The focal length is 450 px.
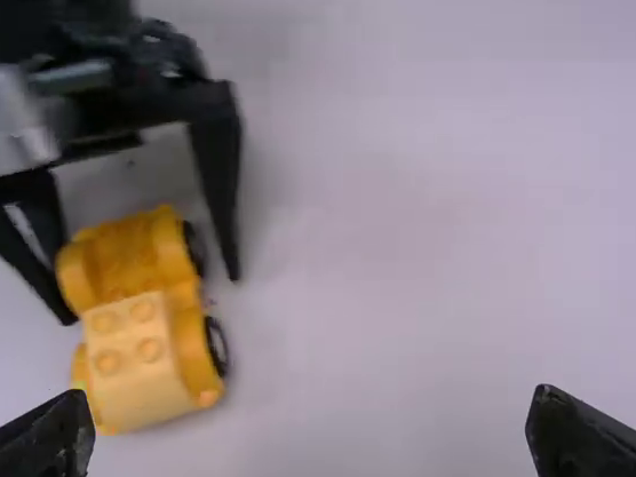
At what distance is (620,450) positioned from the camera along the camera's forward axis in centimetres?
6.7

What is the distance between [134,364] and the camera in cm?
16.6

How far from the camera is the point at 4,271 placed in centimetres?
22.4

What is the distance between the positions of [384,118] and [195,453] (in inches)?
7.56

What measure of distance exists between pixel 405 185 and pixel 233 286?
0.101 metres

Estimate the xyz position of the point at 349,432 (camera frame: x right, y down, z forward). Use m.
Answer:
(0.013, 0.083, 0.189)

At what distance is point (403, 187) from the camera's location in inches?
9.18

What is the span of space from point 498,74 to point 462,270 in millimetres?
121

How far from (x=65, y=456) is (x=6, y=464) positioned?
1.7 cm

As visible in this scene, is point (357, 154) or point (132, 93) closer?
point (132, 93)

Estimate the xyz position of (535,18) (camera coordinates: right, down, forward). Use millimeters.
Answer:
(131, -132, 273)

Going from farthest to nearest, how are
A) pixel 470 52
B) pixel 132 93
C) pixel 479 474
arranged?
pixel 470 52 > pixel 479 474 > pixel 132 93

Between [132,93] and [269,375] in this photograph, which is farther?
[269,375]

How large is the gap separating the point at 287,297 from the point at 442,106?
0.447 feet

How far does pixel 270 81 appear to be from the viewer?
0.862ft

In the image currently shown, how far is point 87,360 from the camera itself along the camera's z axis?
170mm

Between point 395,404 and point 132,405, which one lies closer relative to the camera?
point 132,405

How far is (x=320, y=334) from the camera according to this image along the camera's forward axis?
206 millimetres

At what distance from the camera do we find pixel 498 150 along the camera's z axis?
0.239 metres

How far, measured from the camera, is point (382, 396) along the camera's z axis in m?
0.195

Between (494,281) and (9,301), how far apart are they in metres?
0.238

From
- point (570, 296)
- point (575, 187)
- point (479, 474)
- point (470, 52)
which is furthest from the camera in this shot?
point (470, 52)

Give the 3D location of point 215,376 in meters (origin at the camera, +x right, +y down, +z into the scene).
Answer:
(-0.041, 0.056, 0.178)
